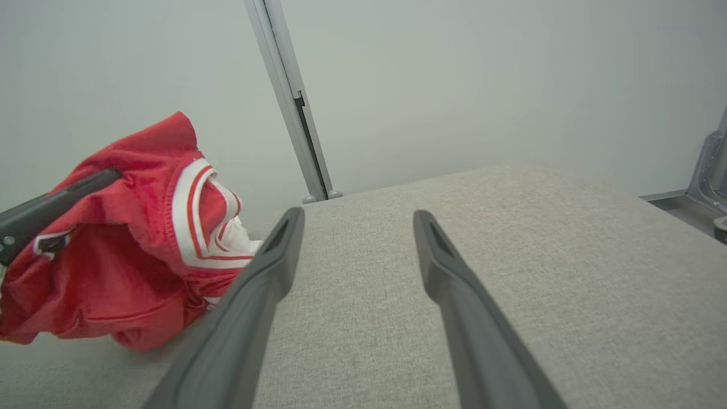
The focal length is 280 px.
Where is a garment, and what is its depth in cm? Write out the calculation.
Pixel: (125, 256)
Edge pixels: (63, 180), (166, 342)
Apparent size = √((166 - 63)² + (342 - 180)²) = 192 px
True size ≈ 14.1 cm
Distance from the camera = focal length · true size / apparent size = 280 · 14.1 / 192 = 20.6 cm
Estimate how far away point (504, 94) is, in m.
0.61
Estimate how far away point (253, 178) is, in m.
0.70
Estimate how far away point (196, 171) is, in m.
0.23
